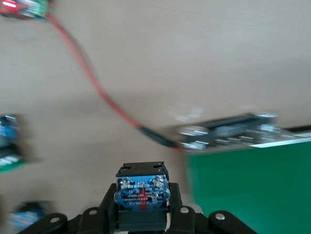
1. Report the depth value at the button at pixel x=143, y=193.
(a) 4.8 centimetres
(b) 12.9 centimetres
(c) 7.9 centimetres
(b)
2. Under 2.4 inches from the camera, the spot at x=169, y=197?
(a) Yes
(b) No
(b)
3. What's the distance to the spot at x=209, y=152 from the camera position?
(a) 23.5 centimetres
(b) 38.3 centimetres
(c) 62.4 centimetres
(a)
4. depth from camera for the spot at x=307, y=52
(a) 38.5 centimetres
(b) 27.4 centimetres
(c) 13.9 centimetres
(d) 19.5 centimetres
(b)
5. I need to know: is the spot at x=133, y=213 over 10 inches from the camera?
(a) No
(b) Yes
(a)
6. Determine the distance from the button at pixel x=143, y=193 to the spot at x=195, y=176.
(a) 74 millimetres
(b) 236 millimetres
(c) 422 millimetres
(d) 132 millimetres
(d)
